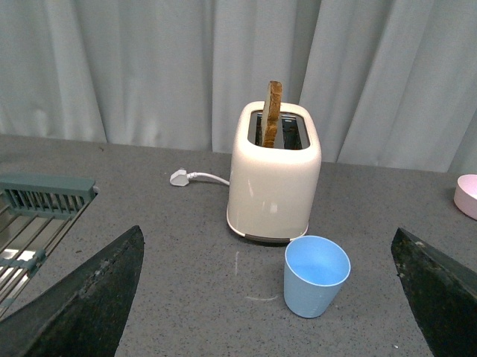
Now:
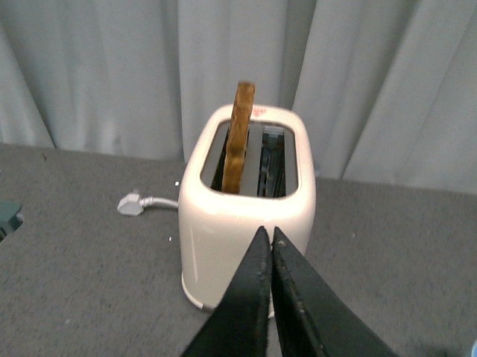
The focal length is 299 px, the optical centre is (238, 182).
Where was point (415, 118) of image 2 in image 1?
[390, 112]
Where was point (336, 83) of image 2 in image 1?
[330, 87]
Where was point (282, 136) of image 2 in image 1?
[294, 121]
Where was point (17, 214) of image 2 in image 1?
[93, 186]
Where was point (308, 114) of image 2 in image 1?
[310, 110]
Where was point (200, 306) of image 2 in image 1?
[243, 235]
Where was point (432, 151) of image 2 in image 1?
[405, 137]
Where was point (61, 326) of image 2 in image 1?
[147, 250]
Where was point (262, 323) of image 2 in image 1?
on the gripper
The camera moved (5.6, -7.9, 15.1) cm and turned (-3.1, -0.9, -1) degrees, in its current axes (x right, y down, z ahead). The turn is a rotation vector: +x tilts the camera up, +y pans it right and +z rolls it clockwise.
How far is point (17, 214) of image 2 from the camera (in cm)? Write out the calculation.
Match in image 1: (93, 186)
Lens distortion: small
Corrected for the turn = (93, 186) rotated by (3.1, 0.9, 1) degrees = (99, 167)
Disparity in x = 99 - 17 = 82 px
Pixels from centre = 99 - 238 = -139 px
Depth = (focal length · move right - pixels from centre · move ahead) / disparity = (299 · 5.6 - (-139) · 15.1) / 82 = (1674.4 - (-2098.9)) / 82 = 3773.3 / 82 = 46.0 cm
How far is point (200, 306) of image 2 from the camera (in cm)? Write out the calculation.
Match in image 1: (243, 235)
Lens distortion: small
Corrected for the turn = (243, 235) rotated by (3.1, 0.9, 1) degrees = (247, 219)
Disparity in y = 219 - 306 = -87 px
Pixels from centre = 219 - 182 = 37 px
Depth = (focal length · move down - pixels from centre · move ahead) / disparity = (299 · (-7.9) - 37 · 15.1) / (-87) = (-2362.1 - 558.7) / (-87) = -2920.8 / (-87) = 33.6 cm
